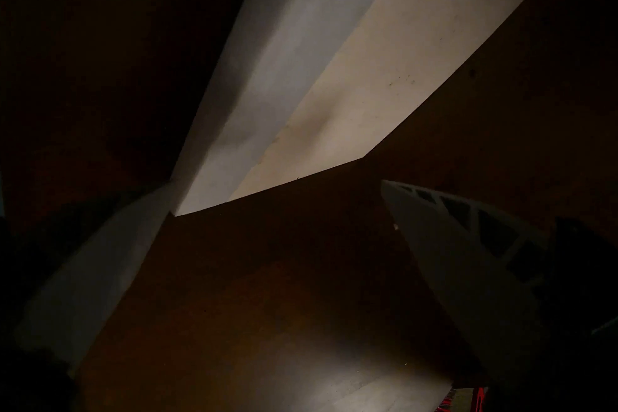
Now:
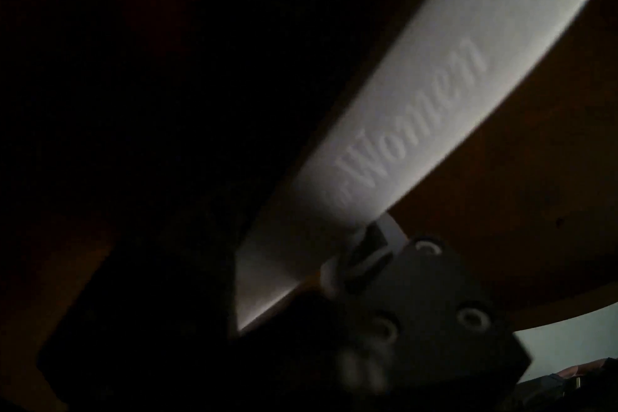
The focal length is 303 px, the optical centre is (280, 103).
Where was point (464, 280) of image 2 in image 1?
on the gripper
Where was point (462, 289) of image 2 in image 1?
on the gripper
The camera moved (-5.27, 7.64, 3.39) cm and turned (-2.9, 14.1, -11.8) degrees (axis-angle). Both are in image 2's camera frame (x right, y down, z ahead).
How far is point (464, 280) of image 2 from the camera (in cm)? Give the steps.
In image 1: it moves with the camera, so can't triangulate
Depth by eye ≈ 6.5 cm
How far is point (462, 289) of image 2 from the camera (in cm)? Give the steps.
In image 1: it moves with the camera, so can't triangulate
Depth by eye ≈ 6.3 cm
